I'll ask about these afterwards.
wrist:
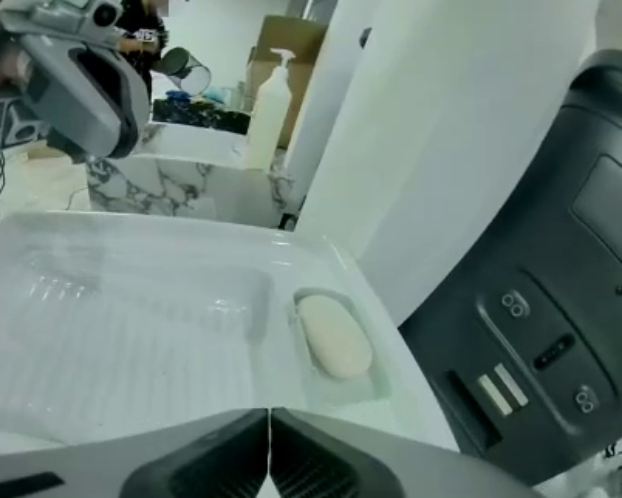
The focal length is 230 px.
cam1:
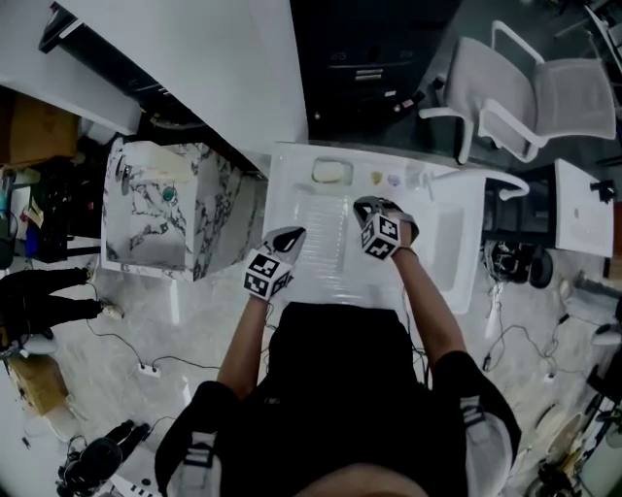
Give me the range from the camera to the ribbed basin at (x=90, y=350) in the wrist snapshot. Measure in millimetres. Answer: 142 mm
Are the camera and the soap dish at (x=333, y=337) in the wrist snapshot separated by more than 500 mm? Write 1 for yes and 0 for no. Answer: 0
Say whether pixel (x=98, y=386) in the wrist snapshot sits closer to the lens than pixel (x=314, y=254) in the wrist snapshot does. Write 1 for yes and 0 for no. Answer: 1
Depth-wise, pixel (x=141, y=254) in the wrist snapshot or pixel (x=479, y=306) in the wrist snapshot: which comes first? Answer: pixel (x=141, y=254) in the wrist snapshot
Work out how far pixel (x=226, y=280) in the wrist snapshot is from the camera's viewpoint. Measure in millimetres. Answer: 268 mm
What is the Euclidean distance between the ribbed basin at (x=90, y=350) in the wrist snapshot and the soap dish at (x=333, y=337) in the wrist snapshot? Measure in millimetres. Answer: 236 mm
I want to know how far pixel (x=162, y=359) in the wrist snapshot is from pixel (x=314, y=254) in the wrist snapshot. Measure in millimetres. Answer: 230 mm
